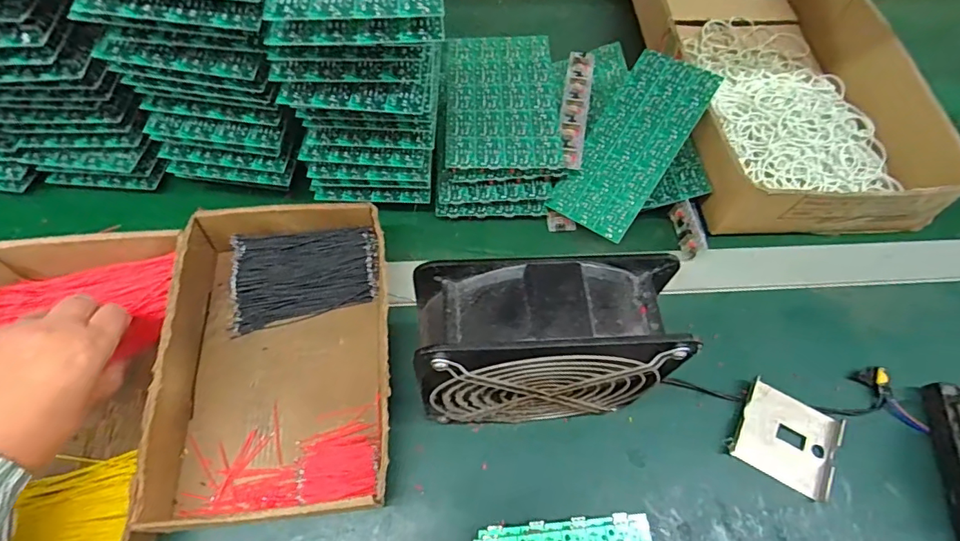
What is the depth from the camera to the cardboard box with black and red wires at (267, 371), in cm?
36.9
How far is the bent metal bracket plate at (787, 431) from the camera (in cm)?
36.7
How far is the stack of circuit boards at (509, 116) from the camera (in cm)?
48.3
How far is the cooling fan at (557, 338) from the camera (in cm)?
31.8
